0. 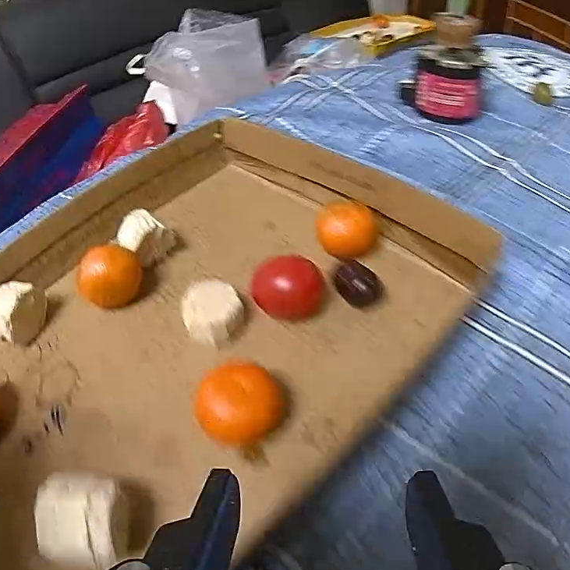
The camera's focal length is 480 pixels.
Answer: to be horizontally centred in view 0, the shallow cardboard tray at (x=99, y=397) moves right.
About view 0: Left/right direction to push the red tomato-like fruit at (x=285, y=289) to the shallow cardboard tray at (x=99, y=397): left.
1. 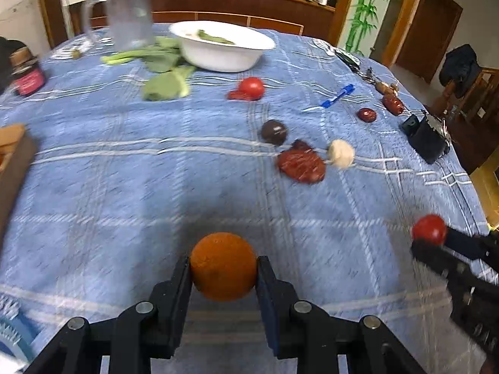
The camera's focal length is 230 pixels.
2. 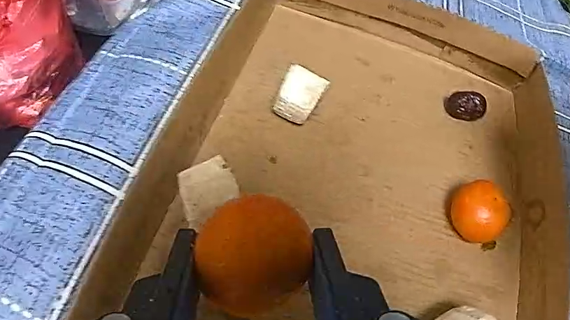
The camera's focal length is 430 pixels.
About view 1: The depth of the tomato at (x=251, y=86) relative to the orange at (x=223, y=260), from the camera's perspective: farther.
